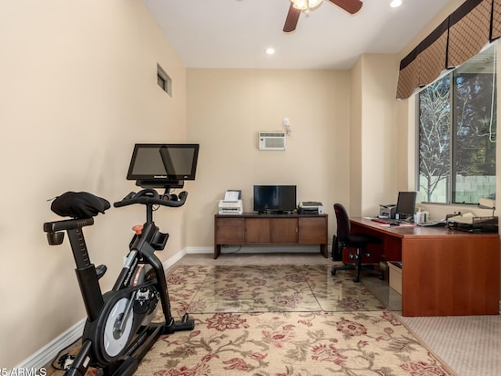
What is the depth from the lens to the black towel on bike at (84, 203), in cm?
125.2
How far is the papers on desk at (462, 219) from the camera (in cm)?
249.6
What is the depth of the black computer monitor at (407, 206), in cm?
335.3
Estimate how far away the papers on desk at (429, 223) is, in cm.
280.9
